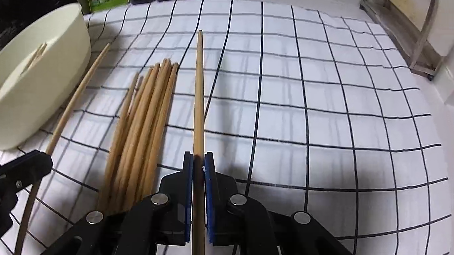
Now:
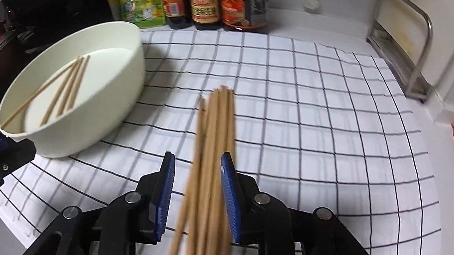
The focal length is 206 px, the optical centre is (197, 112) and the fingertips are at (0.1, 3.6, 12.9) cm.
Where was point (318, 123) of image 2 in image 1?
[286, 101]
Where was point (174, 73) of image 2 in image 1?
[120, 51]
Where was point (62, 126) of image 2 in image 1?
out of view
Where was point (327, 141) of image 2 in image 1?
[297, 127]
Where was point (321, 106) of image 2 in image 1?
[293, 79]
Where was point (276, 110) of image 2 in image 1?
[230, 85]
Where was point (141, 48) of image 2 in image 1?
[85, 29]
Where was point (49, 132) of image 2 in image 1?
out of view
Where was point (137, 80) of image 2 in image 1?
[76, 63]
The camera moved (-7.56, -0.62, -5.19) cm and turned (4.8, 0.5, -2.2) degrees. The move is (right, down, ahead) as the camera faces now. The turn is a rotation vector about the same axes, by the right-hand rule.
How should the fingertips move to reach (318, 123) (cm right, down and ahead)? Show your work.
Same point in image 1: (286, 101)
Lens distortion: too large to triangulate
Depth ≈ 23.8 cm
Right of the camera ≈ 16.0 cm
Down from the camera ≈ 1.4 cm
From the fingertips = (right, down, depth) − fingertips = (16.0, 1.4, 23.8) − (0.1, 3.6, 12.9) = (15.9, -2.2, 10.9) cm
Would the fingertips close on that exact spot? no
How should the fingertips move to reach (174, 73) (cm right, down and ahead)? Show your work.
Same point in image 1: (120, 51)
Lens distortion: too large to triangulate
Depth ≈ 34.2 cm
Right of the camera = (x − centre x) × depth / focal length = (174 − 197) × 34.2 / 206 = -3.8 cm
Down from the camera = (y − centre y) × depth / focal length = (73 − 112) × 34.2 / 206 = -6.5 cm
From the fingertips = (right, down, depth) − fingertips = (-3.8, -6.5, 34.2) − (0.1, 3.6, 12.9) = (-3.9, -10.1, 21.3) cm
Would the fingertips close on that exact spot? no
